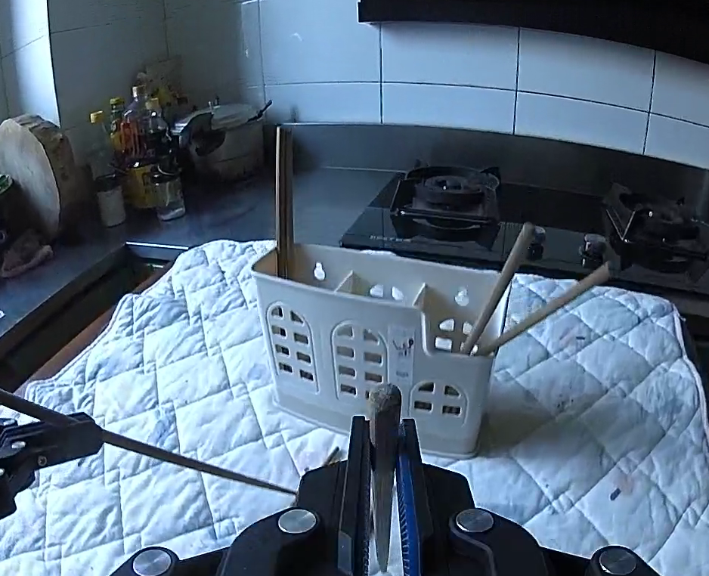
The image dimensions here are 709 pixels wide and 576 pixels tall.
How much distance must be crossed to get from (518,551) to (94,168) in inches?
47.25

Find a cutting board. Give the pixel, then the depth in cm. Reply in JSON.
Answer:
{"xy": [34, 168], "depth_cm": 77.3}

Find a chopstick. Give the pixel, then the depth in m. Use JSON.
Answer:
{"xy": [385, 451], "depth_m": 0.109}

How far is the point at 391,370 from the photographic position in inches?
13.30

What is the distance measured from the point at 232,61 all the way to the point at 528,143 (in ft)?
2.663

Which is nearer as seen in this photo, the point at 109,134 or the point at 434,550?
the point at 434,550

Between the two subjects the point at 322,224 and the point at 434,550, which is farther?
the point at 322,224

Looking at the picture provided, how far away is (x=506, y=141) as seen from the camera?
1.019 metres

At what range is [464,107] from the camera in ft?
3.405

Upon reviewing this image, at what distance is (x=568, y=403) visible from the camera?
0.402 meters

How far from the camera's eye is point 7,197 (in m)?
0.786

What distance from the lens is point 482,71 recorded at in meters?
0.979

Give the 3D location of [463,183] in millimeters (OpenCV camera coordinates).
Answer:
(219, -214, 910)

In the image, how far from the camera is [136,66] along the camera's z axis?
108.2 centimetres

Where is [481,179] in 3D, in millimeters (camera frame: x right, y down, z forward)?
(261, -228, 928)

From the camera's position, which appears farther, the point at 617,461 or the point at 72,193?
the point at 72,193

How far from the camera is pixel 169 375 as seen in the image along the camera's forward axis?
46.7 cm

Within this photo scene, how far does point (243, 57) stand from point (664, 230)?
1.100 m

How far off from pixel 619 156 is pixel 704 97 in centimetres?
28.3

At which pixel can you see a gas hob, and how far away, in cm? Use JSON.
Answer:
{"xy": [442, 202], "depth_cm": 85.2}
